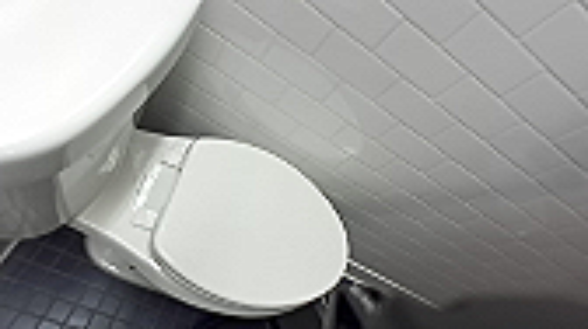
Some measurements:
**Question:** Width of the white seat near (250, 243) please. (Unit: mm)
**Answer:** 397 mm

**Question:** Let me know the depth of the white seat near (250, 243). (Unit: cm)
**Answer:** 63.5 cm

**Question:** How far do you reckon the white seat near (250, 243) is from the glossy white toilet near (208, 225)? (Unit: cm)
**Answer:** 9.2 cm

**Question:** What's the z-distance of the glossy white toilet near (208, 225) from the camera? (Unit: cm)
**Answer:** 60.4 cm

